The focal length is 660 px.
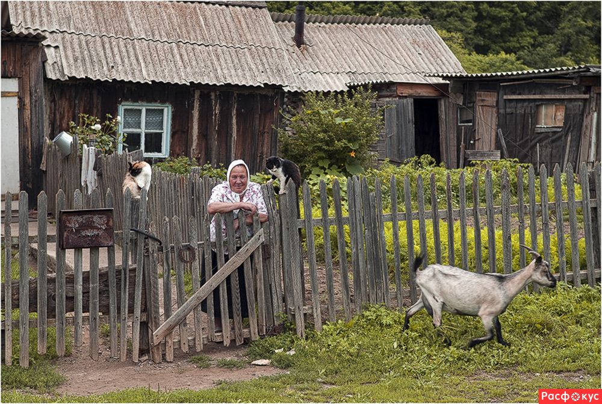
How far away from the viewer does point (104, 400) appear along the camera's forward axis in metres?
4.27

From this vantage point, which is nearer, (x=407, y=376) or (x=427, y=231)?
(x=407, y=376)

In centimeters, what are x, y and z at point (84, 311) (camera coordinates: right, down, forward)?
(-166, 84, 503)

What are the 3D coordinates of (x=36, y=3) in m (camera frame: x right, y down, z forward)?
(-5.83, -4.36, 14.44)

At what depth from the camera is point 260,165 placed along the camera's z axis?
1500cm

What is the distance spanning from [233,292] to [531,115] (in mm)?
12298

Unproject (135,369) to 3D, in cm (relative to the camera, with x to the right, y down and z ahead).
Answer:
(-127, 128, 501)

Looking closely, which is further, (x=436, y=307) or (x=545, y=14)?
(x=545, y=14)

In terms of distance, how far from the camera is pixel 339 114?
556 inches

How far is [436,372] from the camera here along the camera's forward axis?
475 centimetres

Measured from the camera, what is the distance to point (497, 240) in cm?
768

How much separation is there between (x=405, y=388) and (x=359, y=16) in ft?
54.8

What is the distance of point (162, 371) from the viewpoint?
16.4 ft

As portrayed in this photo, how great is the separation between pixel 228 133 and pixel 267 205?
928 centimetres

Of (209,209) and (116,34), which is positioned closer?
(209,209)

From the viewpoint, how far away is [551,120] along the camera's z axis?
50.7ft

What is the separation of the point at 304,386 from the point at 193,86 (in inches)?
417

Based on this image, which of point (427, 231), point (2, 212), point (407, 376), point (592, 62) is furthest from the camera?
point (592, 62)

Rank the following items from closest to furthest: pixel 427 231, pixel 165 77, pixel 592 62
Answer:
pixel 427 231 < pixel 165 77 < pixel 592 62

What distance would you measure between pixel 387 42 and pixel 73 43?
9093 millimetres

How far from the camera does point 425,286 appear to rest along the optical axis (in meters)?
5.22

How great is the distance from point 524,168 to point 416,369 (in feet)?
31.7

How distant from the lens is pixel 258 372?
4938mm
